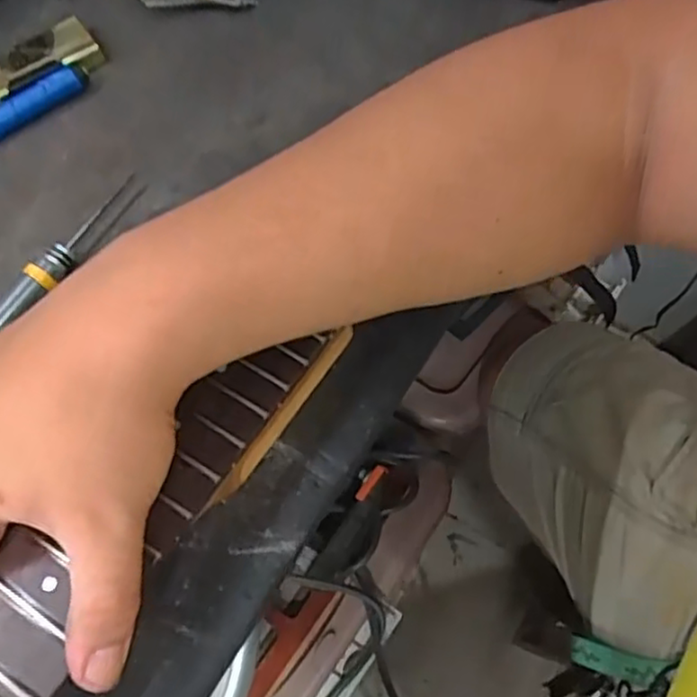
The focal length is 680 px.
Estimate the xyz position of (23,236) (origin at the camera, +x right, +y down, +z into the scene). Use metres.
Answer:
(-0.177, -0.061, 0.382)

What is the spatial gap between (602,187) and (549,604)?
32.98 inches

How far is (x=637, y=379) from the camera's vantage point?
52.5cm

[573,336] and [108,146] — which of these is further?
[573,336]

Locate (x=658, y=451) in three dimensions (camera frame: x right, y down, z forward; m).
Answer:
(0.227, 0.076, 0.488)

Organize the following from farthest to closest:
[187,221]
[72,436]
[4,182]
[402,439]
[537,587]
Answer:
[537,587] → [402,439] → [4,182] → [187,221] → [72,436]

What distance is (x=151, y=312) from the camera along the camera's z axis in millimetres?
250

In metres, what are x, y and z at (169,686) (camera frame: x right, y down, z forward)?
(-0.073, 0.138, 0.275)

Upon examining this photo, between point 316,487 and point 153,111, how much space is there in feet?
0.814

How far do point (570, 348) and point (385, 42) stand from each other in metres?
0.295

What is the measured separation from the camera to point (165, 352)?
0.255 metres

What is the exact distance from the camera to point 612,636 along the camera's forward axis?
477 millimetres

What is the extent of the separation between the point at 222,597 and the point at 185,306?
12.7 cm

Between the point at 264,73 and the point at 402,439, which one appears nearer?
the point at 264,73

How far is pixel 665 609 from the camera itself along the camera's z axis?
1.481 feet

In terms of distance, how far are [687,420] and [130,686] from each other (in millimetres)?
405

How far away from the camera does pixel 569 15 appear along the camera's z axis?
30.0 cm

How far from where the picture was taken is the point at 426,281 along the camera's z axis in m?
0.295

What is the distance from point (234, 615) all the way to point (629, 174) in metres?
0.253

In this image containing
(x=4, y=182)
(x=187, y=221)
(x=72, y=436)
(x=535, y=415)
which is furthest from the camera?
(x=535, y=415)

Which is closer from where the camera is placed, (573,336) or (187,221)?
(187,221)

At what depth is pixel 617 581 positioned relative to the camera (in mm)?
482

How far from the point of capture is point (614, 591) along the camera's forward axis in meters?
0.480
